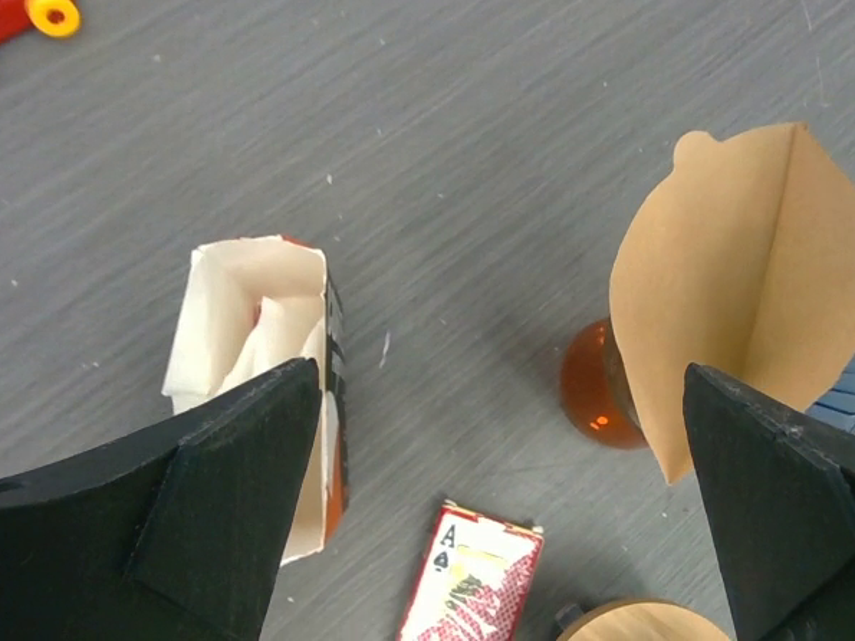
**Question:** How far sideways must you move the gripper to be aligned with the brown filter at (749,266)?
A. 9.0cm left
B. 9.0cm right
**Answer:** B

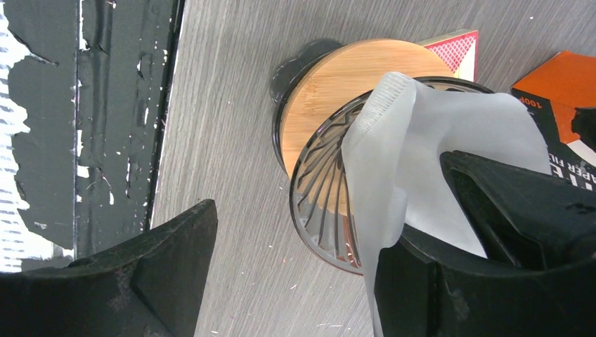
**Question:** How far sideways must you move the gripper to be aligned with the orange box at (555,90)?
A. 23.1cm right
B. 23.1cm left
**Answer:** A

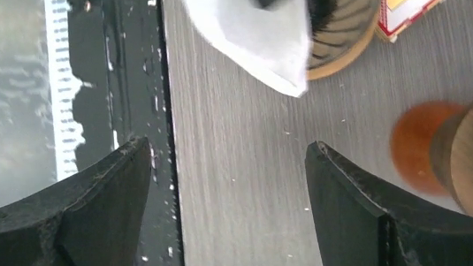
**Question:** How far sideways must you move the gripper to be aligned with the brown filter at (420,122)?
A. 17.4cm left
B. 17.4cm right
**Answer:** B

